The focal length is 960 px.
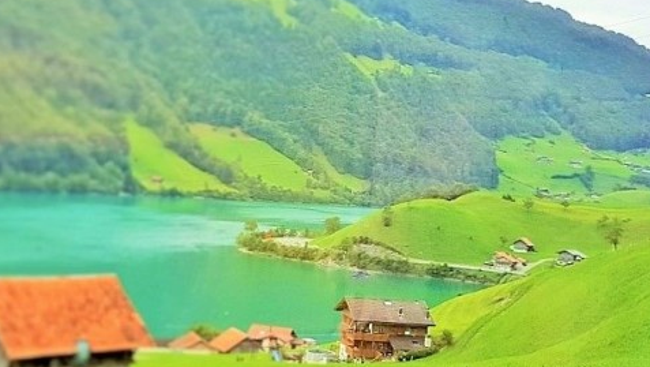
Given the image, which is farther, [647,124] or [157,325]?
[647,124]

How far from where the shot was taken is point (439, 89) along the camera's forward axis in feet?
83.5

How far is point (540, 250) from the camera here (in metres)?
36.6

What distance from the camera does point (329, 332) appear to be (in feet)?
63.2

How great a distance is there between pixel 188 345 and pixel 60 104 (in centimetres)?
321

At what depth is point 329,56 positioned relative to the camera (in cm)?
1623

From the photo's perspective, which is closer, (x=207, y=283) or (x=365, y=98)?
(x=207, y=283)

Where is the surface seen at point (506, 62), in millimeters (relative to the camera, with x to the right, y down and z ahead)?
(5632, -3761, 29838)

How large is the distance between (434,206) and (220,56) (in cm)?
1547

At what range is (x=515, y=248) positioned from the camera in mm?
35790

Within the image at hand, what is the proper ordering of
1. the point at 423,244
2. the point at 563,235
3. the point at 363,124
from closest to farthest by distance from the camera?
the point at 363,124
the point at 423,244
the point at 563,235

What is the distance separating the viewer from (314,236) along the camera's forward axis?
17604 mm

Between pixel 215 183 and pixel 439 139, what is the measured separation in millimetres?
15876

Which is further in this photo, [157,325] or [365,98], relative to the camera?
[365,98]

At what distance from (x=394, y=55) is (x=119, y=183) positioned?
32.8ft

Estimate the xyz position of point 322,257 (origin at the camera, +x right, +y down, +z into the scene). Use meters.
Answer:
(-0.05, 1.47, 19.15)

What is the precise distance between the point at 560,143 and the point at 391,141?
53.1 feet

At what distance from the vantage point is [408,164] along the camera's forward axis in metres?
23.7

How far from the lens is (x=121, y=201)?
1148 cm

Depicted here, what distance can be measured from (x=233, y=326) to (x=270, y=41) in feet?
13.9

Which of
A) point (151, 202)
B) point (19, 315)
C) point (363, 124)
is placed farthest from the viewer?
point (363, 124)

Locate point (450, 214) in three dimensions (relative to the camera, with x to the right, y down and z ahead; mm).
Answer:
(3908, 975, 29752)

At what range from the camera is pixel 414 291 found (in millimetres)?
26795
